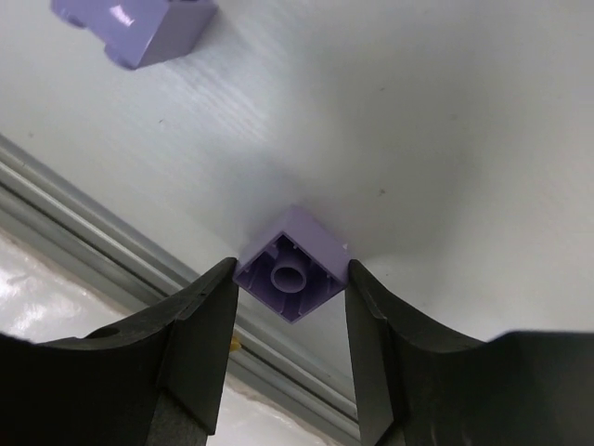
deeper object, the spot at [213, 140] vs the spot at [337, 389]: spot at [337, 389]
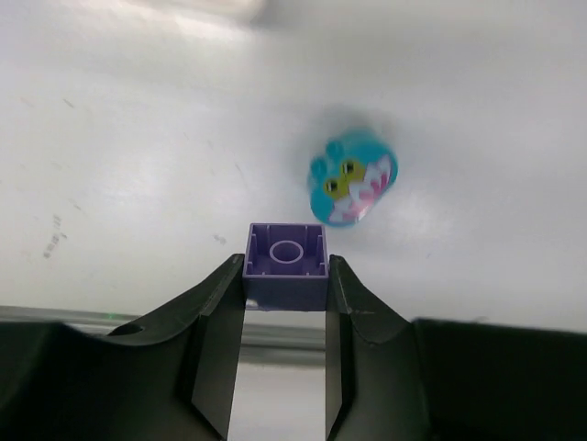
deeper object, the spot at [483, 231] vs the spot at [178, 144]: spot at [483, 231]
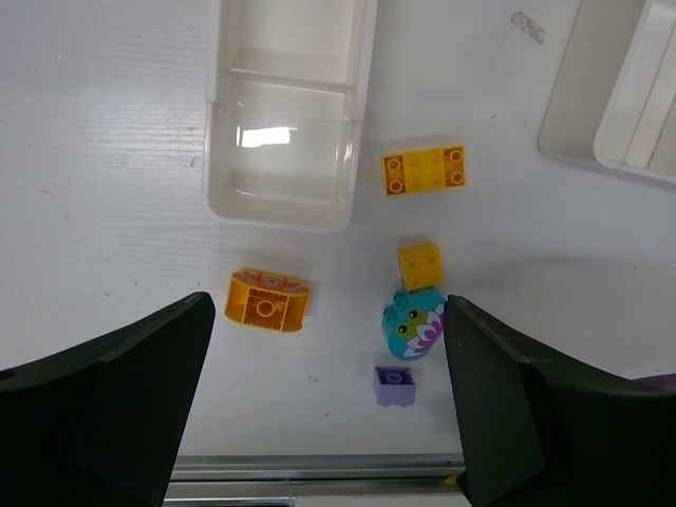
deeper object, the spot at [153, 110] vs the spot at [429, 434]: spot at [429, 434]
